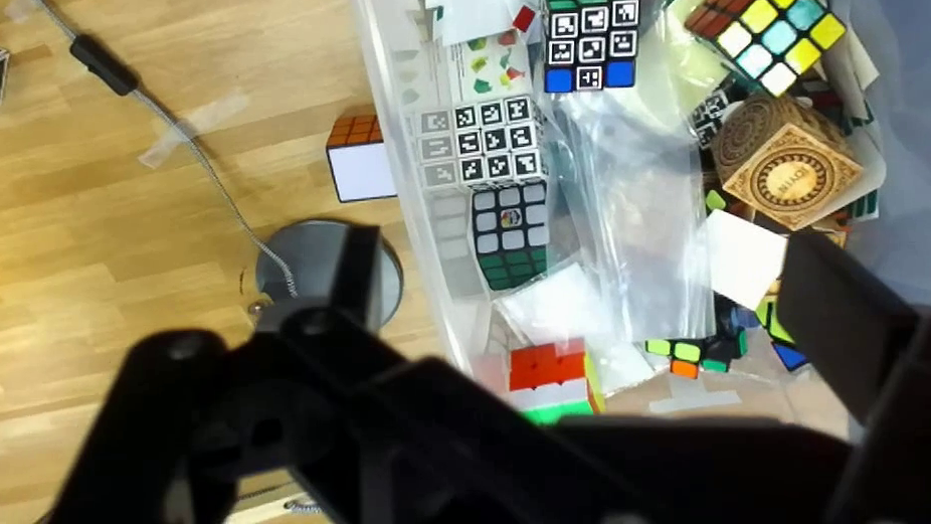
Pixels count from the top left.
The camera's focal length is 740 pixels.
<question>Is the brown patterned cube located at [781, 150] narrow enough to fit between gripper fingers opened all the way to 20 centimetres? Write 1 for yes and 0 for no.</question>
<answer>1</answer>
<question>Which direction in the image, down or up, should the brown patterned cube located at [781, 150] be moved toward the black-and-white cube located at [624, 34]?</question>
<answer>Up.</answer>
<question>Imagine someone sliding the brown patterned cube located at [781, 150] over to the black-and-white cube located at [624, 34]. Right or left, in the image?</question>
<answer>Left.</answer>
